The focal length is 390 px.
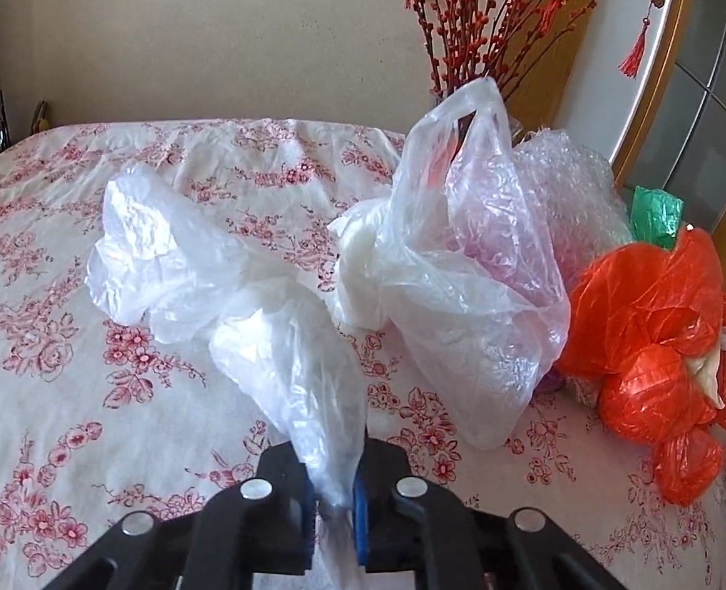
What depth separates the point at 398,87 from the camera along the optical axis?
0.67 m

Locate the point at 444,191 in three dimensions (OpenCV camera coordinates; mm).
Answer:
(28, -36, 127)

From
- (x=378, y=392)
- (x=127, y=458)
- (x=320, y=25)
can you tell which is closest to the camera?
(x=127, y=458)

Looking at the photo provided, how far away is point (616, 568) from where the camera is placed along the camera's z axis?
0.10m

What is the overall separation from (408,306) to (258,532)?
8.3 cm

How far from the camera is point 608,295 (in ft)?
0.42

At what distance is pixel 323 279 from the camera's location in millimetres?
190

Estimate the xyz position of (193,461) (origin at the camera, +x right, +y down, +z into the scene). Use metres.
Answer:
(-0.055, 0.054, 0.109)

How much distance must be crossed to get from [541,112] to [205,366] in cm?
79.4

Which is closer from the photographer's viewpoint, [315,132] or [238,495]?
[238,495]

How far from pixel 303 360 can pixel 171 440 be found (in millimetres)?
62

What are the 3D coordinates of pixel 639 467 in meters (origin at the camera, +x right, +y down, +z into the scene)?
(0.145, 0.084, 0.145)

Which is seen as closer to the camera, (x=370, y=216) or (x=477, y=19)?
(x=370, y=216)

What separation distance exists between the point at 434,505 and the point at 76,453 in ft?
0.38

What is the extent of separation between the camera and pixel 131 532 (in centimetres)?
5.5

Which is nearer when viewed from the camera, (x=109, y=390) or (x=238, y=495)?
(x=238, y=495)

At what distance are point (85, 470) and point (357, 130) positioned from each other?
31.4 cm

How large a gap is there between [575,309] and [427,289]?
0.205 ft

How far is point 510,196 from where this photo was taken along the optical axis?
0.408 ft

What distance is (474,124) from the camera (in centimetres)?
12.4

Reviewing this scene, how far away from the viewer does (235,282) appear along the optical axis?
10.2cm

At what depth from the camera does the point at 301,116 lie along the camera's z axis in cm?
71.4

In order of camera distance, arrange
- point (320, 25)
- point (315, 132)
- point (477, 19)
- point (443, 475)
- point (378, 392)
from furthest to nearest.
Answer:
1. point (320, 25)
2. point (477, 19)
3. point (315, 132)
4. point (378, 392)
5. point (443, 475)
